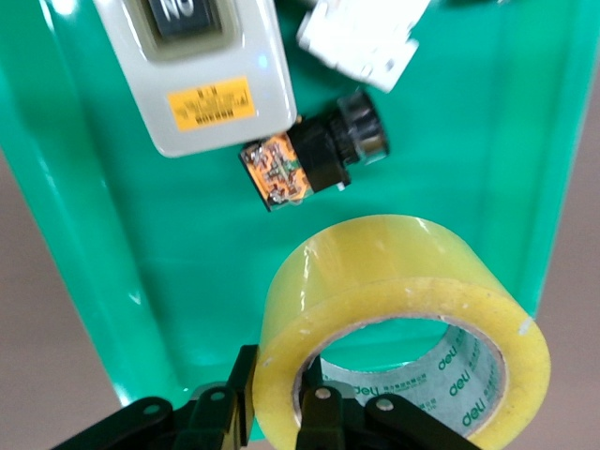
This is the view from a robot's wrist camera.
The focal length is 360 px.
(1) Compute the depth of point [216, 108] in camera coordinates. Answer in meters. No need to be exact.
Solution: 0.14 meters
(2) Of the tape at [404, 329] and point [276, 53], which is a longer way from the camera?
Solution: the tape at [404, 329]
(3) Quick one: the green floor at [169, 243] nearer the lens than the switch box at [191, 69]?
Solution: no
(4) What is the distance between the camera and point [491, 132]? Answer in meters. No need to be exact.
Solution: 0.20 meters
